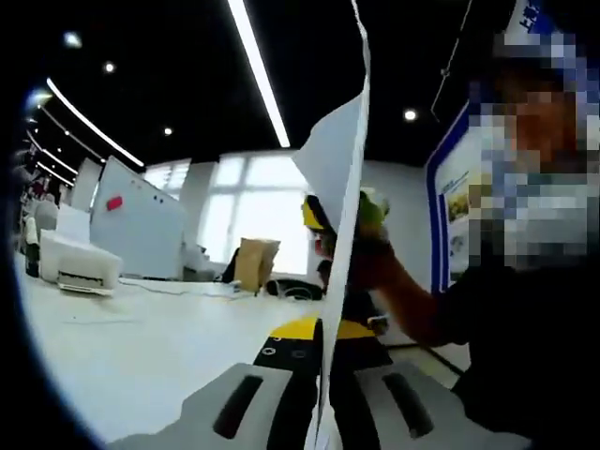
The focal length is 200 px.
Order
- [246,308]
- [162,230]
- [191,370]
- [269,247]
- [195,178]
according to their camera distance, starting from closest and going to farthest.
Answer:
[191,370]
[246,308]
[162,230]
[269,247]
[195,178]

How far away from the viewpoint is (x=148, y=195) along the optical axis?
0.916m

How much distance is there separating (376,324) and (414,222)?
1516mm

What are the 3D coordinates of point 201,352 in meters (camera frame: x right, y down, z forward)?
(-0.259, 0.283, 0.317)

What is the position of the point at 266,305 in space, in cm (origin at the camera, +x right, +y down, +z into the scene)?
(-28.7, 45.3, 104.5)

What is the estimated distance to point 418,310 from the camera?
0.314 meters

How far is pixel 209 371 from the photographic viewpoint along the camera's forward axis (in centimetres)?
25.4

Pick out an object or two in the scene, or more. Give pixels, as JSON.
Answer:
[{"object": "whiteboard", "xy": [131, 220]}, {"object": "counter", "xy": [140, 342]}]

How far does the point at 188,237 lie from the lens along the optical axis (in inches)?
102.68

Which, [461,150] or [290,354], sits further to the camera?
[461,150]

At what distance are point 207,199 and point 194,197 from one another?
0.304 m

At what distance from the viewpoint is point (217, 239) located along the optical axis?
8.451ft

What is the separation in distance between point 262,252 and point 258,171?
1684 millimetres

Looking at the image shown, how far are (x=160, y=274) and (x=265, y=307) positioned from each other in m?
0.836

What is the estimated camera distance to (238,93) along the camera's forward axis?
6.747 ft

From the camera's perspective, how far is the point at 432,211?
94.03 inches

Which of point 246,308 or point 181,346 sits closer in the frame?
point 181,346

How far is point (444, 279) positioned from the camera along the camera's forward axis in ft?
6.020
